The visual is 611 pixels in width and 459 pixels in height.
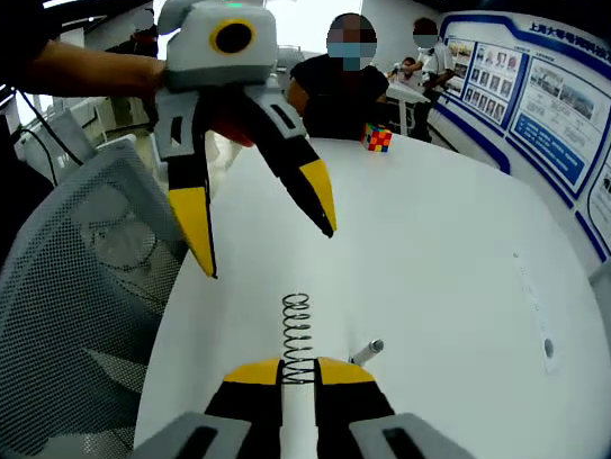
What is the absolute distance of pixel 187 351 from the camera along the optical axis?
0.191 metres

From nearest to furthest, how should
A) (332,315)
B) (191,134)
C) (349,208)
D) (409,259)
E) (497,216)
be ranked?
(191,134) → (332,315) → (409,259) → (349,208) → (497,216)

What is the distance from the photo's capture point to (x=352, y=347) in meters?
0.216

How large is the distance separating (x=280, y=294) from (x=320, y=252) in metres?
0.079

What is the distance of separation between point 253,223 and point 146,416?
27.8 centimetres

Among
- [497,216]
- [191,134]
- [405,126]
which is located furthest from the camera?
[405,126]

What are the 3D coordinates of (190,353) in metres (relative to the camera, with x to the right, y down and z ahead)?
(-0.113, 0.120, 0.190)

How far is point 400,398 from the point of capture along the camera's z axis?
0.177 m

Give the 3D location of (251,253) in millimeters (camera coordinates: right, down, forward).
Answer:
(-67, 30, 289)

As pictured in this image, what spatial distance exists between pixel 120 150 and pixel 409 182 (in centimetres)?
50.2

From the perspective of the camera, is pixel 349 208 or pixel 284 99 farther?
pixel 349 208

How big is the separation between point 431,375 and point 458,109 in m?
3.836

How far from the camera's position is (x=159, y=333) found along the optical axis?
0.649 feet

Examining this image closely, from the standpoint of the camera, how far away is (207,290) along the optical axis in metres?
0.243

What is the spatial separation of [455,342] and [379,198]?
0.878ft

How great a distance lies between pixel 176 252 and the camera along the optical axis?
0.938 feet

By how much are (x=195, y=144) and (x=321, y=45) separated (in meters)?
4.602

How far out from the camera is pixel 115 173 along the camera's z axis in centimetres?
19.9

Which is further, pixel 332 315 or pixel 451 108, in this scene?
pixel 451 108

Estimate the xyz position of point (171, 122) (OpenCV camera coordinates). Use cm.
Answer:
(-8.3, -6.9, 12.1)

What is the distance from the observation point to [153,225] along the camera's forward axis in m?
0.255

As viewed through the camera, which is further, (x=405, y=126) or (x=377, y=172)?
(x=405, y=126)

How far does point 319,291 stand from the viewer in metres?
0.260
